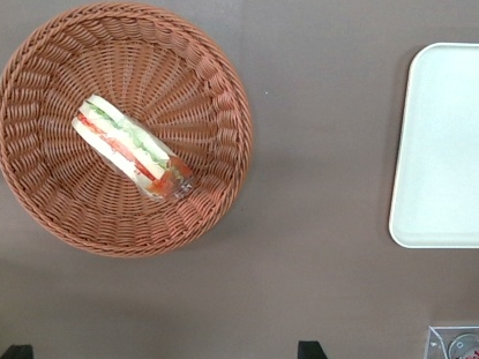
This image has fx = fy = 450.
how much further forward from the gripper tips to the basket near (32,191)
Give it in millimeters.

About 378 mm.

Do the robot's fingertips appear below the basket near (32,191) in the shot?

Yes.

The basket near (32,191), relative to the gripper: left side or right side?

Left.

